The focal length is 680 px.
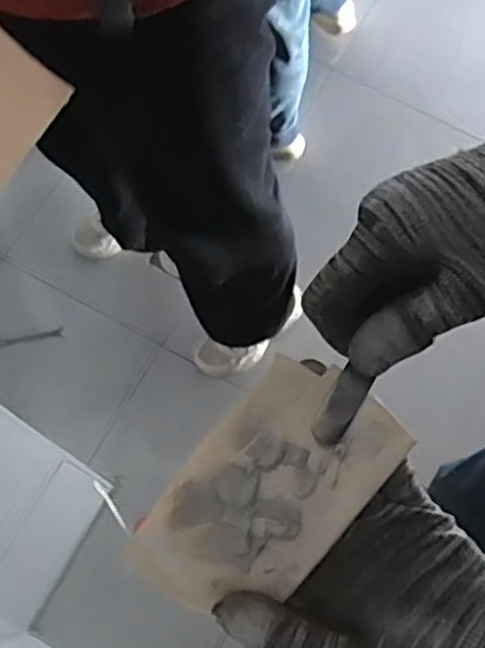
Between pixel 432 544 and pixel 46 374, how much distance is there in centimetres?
129.1

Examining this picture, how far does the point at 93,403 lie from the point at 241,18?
98.5 cm

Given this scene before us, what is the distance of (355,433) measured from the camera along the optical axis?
0.279 meters

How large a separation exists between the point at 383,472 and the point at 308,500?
3.5 centimetres

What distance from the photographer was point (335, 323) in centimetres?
28.9

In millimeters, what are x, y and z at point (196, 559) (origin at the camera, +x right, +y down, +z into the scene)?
(-19, 94, 268)

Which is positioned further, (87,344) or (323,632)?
(87,344)

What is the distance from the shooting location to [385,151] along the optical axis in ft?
5.248

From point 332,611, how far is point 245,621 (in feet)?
0.117

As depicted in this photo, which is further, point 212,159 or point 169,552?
point 212,159

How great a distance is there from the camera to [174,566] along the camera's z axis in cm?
26.8

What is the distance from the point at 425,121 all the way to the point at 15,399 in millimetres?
1107

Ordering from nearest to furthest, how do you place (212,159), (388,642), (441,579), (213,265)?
(388,642) < (441,579) < (212,159) < (213,265)

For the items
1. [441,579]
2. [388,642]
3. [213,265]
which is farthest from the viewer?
[213,265]

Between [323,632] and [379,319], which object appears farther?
[379,319]

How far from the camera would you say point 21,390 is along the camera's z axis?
1.452 m

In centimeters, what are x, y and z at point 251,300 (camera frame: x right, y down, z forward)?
(1.7, -4.2, 126.8)

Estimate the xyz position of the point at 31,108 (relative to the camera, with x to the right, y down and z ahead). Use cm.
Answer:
(-14.4, -14.7, 48.6)

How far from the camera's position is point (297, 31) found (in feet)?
3.892

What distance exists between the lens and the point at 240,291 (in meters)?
1.256

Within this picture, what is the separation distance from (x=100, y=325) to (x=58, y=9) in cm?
92.3

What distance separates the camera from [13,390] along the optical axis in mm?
1444

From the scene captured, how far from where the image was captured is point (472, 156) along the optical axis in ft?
0.929
